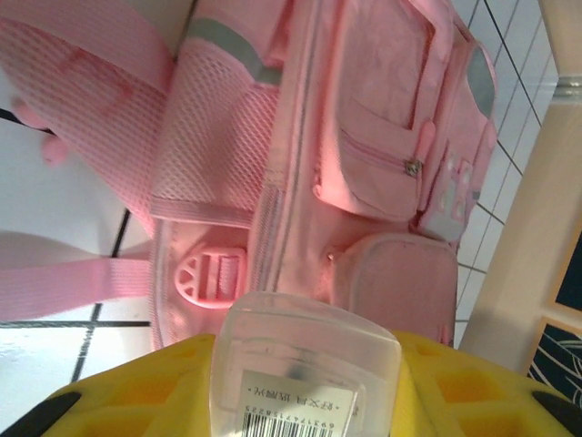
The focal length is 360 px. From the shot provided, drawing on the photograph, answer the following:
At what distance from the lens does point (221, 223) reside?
189mm

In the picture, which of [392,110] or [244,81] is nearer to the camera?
[244,81]

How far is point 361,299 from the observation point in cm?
19.6

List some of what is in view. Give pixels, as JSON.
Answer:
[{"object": "long clear plastic case", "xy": [306, 365]}]

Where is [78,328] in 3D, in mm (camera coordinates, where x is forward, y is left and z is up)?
(204, 120, -61)

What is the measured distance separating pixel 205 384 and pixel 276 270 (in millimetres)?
111

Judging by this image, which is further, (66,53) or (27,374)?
(27,374)

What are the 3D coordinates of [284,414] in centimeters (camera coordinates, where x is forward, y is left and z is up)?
(8.0, 0.1, -4.3)

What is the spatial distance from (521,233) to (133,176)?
77.3 centimetres

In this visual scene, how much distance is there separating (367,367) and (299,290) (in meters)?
0.115

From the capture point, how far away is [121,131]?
170mm

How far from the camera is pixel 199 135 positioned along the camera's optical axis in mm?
166

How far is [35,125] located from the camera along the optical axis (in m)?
0.163

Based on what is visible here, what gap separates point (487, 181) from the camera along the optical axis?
0.573 meters

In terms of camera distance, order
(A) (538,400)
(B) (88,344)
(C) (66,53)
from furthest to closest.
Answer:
(B) (88,344), (C) (66,53), (A) (538,400)

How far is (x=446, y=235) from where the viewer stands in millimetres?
331

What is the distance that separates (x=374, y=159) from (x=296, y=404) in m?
0.174

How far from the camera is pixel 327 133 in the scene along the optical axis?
189 mm
